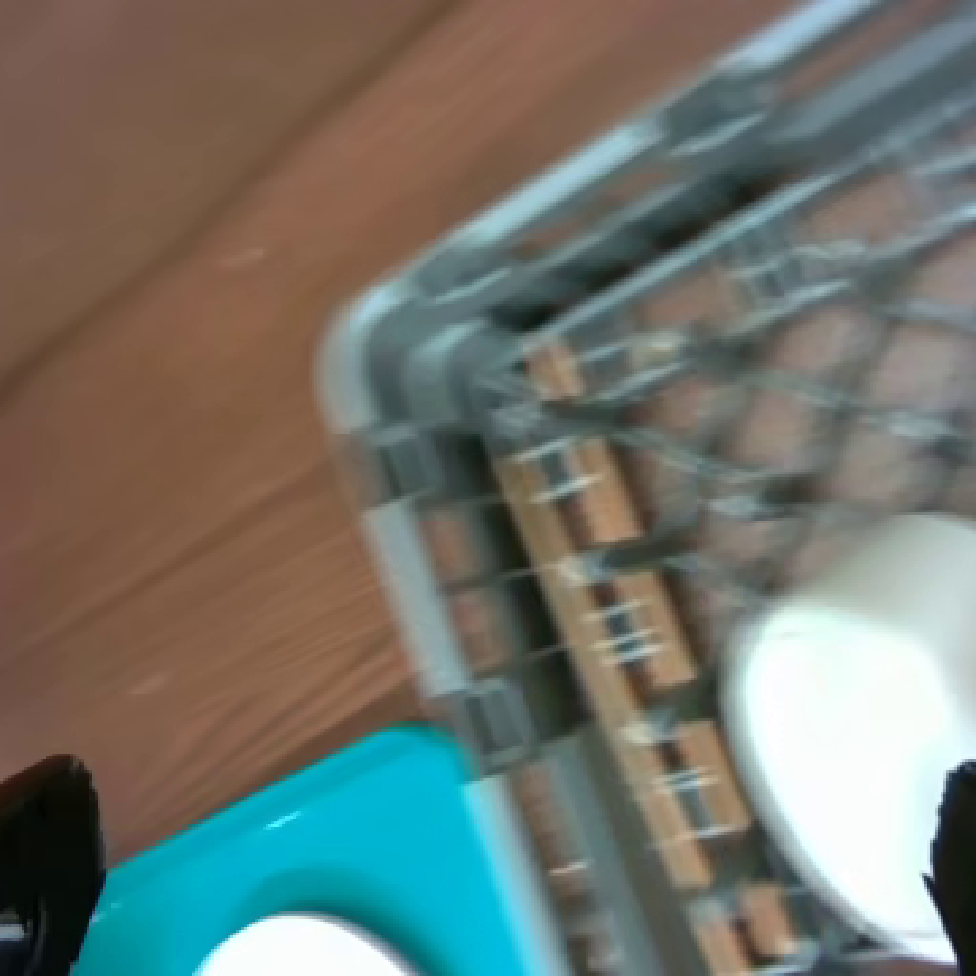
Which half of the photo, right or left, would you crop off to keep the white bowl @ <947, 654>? left
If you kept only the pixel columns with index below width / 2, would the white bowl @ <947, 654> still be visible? no
